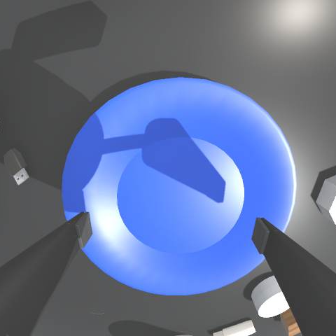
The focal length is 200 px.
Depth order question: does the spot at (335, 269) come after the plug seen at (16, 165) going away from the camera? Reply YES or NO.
YES.
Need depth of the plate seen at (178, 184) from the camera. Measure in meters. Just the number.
0.140
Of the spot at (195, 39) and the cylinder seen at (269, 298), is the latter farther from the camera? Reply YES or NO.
YES.
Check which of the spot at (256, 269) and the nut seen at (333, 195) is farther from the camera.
spot at (256, 269)
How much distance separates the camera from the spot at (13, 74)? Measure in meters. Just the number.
0.120
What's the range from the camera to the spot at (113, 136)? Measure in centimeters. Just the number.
12.2
